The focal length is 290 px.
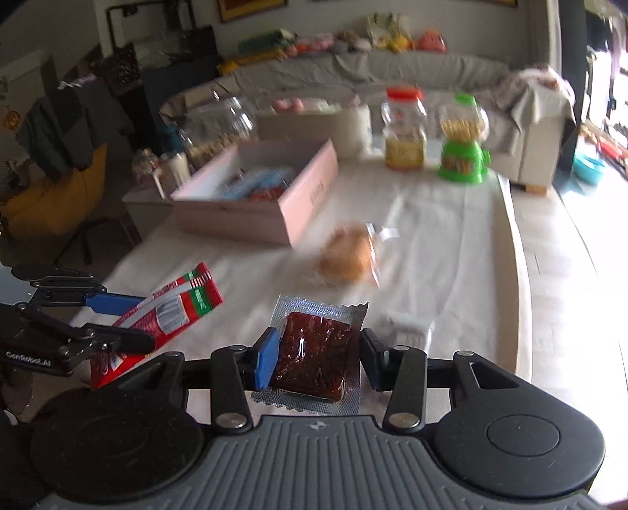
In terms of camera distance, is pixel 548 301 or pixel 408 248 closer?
pixel 408 248

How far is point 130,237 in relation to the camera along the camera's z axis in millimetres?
1396

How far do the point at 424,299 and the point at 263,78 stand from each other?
241.4cm

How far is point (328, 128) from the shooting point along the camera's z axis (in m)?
0.51

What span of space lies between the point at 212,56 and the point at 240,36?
0.32 metres

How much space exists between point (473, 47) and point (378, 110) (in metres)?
1.10

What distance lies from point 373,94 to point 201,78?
1.56 metres

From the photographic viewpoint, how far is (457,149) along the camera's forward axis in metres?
0.43

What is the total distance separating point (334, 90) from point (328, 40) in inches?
20.48

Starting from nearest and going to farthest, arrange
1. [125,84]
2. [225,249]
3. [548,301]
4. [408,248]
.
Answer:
[408,248]
[225,249]
[548,301]
[125,84]

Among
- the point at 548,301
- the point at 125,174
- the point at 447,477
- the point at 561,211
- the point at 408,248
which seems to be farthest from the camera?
the point at 125,174

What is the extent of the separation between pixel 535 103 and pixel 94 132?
7.319 feet

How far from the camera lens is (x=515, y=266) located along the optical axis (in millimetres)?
286

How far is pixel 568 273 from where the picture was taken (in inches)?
35.56

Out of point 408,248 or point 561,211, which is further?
point 561,211

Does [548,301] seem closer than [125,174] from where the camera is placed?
Yes

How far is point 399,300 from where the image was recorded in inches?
11.64

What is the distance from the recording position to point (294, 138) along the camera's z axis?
545mm

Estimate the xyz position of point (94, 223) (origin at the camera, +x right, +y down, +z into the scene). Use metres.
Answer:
(-1.539, -0.293, 1.570)

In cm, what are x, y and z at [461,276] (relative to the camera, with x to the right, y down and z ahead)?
(16.4, 1.2, 30.6)

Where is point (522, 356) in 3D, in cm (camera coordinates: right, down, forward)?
(18.8, 8.4, 21.2)

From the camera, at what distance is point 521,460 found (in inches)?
1.38

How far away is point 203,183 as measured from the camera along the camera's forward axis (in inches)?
18.20
